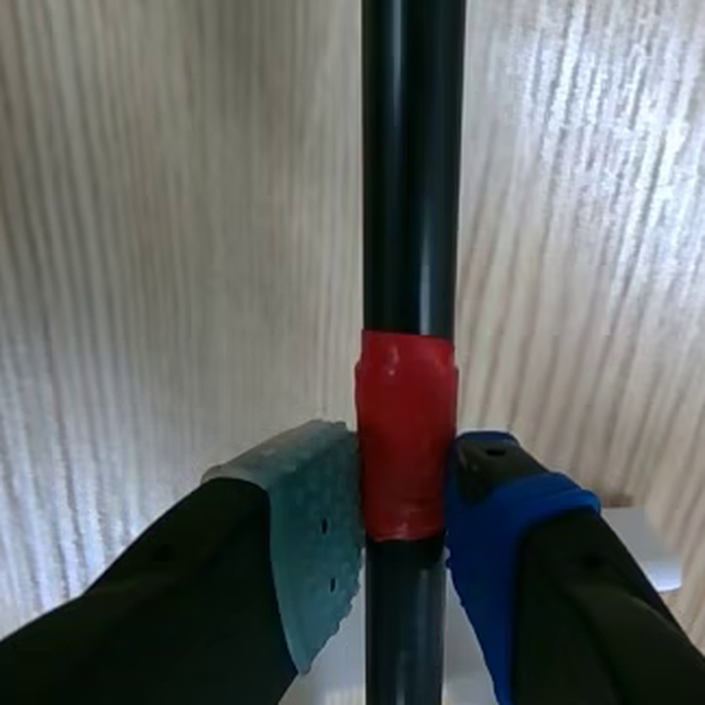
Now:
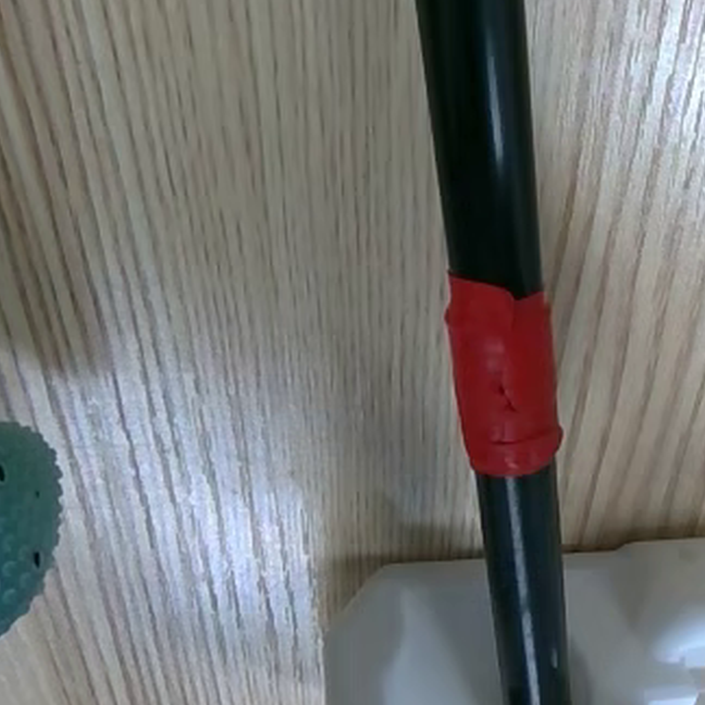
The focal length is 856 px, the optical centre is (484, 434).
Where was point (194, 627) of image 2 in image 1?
hidden
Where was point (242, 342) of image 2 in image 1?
[174, 295]
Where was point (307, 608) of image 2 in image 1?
hidden
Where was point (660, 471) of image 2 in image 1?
[564, 441]
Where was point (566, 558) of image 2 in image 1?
hidden
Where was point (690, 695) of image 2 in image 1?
hidden
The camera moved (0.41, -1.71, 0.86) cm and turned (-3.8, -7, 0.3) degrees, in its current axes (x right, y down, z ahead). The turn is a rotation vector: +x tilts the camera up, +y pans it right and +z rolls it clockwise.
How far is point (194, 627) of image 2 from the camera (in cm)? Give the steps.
In image 1: hidden, so can't triangulate
Estimated depth ≈ 16.6 cm
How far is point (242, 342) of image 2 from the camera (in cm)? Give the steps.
In image 1: (174, 295)
Lens distortion: small
Without the rotation = (174, 295) rotated by (3.8, 7, -0.3) degrees = (284, 243)
Parallax in y = 243 - 342 = -99 px
Pixels from centre = 243 - 434 = -191 px
Depth = (focal length · move down - pixels from centre · move ahead) / parallax = (856 · (-1.71) - (-191) · 0.86) / (-99) = (-1463.76 - (-164.26)) / (-99) = -1299.5 / (-99) = 13.1 cm
